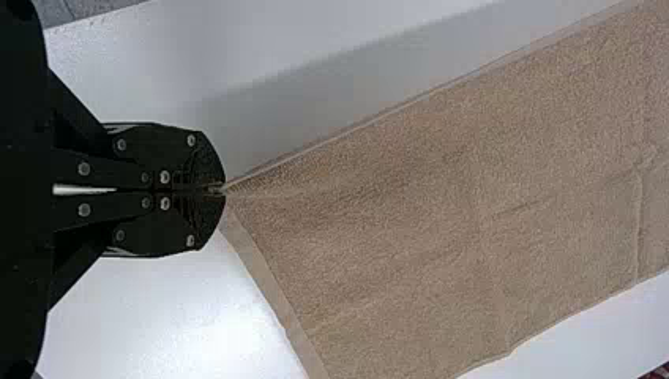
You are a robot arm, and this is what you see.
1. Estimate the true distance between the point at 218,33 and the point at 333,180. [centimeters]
12.6 cm
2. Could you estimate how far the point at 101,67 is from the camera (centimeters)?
20.1 cm
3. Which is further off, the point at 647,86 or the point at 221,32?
the point at 647,86
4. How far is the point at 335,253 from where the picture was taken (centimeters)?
28.6 cm
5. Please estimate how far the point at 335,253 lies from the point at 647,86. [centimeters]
32.2 cm
